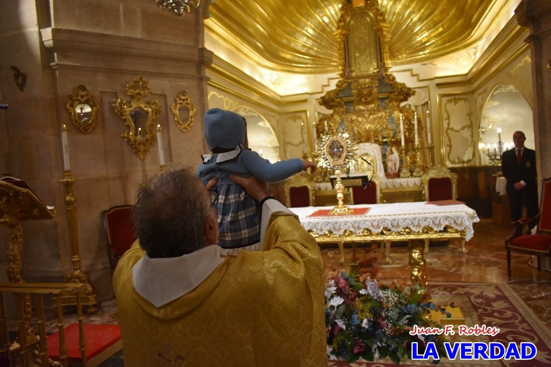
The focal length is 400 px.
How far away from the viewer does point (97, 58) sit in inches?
183

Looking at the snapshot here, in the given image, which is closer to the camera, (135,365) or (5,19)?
(135,365)

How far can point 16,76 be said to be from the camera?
14.3 ft

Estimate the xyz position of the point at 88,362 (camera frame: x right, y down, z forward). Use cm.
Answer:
(-110, 106, 239)

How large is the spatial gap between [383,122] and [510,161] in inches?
178

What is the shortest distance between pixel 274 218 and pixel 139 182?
400cm

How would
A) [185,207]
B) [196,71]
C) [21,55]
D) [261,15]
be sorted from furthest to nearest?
[261,15] → [196,71] → [21,55] → [185,207]

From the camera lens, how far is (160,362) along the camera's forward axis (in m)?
1.21

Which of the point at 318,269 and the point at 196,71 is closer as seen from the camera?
the point at 318,269

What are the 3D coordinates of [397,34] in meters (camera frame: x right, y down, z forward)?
(3.23, -3.93, 10.69)

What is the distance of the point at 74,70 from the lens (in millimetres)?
4520

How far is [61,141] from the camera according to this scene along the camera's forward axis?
4488mm

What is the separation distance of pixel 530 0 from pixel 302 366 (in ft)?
16.8

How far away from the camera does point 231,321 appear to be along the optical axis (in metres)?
1.19

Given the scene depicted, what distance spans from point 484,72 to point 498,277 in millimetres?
5721

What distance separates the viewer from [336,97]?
10422 millimetres

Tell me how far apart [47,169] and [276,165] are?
373cm

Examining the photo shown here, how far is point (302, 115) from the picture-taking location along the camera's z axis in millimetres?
11320

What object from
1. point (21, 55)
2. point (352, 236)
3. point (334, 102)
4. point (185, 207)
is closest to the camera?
point (185, 207)

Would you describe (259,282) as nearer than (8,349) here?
Yes

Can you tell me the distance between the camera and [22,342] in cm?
226

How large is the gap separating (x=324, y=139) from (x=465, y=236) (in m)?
1.57

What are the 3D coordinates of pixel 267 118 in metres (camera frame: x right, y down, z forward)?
(-0.19, -1.68, 10.41)
